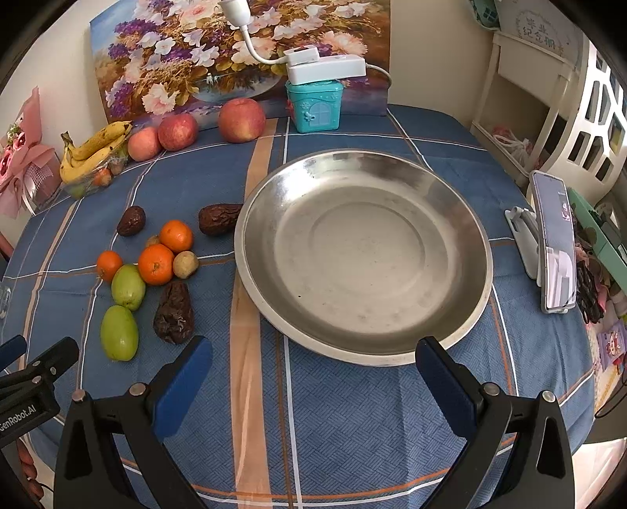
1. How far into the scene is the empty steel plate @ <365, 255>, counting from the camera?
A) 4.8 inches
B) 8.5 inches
B
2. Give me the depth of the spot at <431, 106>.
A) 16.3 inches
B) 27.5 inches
A
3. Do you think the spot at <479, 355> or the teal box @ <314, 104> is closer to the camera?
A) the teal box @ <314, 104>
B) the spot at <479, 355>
B
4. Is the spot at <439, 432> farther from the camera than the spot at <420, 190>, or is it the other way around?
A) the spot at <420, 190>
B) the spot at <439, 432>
A
